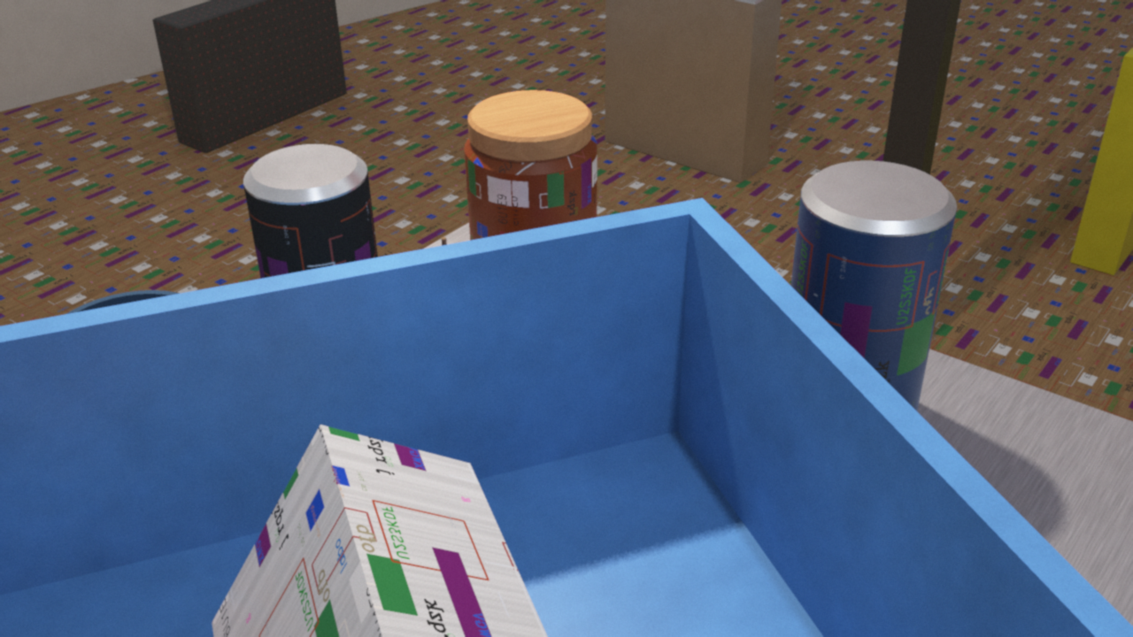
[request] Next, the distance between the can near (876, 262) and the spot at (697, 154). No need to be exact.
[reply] 237 cm
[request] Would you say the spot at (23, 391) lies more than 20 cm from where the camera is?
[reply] yes
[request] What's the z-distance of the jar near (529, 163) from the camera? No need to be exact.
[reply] 63 cm
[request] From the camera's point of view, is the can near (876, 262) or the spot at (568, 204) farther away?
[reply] the spot at (568, 204)
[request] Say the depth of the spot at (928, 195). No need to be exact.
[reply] 50 cm
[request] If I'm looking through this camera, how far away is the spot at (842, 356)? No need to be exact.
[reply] 40 cm
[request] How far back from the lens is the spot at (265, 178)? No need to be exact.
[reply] 49 cm
